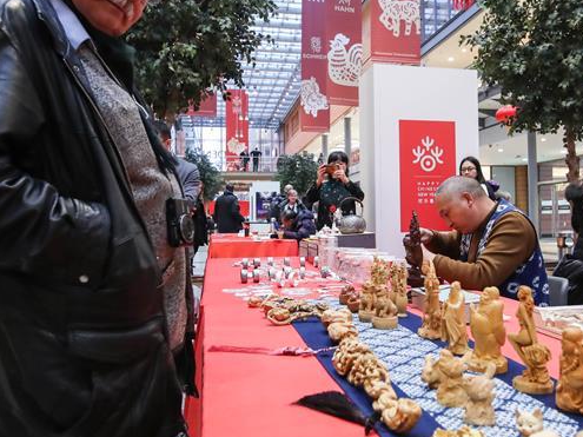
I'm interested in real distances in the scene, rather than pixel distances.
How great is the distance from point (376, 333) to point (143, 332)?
974 millimetres

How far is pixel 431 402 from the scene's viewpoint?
112 cm

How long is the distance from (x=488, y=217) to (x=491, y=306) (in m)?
1.48

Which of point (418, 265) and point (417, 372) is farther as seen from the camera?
point (418, 265)

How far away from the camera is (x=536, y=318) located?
1.65 meters

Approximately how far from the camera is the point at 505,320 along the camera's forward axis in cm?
182

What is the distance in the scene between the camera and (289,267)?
339cm

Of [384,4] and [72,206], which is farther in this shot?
[384,4]

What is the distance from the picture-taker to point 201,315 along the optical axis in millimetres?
2584

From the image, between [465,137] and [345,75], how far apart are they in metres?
3.25

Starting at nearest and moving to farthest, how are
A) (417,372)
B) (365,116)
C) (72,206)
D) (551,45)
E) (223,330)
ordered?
(72,206)
(417,372)
(223,330)
(551,45)
(365,116)

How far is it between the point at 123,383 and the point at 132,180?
1.40 feet

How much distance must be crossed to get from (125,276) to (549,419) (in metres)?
0.82

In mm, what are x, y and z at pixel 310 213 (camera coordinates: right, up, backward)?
(225, 57, -6000)

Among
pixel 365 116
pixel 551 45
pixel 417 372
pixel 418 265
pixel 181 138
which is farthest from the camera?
pixel 181 138

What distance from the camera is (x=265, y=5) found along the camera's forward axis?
570 centimetres

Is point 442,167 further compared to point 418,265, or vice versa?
point 442,167

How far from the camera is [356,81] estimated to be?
8.79m

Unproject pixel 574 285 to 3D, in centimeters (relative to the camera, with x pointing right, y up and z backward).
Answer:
(159, -38, -292)

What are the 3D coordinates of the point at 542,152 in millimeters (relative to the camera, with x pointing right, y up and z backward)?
(9592, 2511, -19680)

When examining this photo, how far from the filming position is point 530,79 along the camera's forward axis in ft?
17.9

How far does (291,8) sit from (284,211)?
16.3 meters

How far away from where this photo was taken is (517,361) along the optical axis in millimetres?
1406
